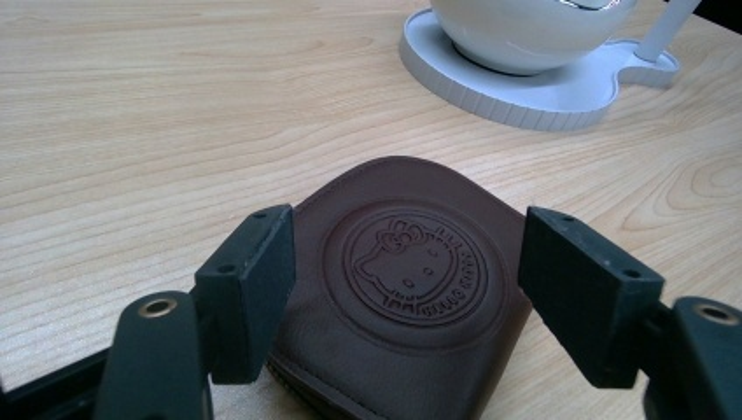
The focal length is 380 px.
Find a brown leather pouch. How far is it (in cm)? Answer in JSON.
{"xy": [408, 310], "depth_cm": 11.6}
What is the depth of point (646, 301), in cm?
6.7
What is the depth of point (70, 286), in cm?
13.3
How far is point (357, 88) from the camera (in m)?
0.25
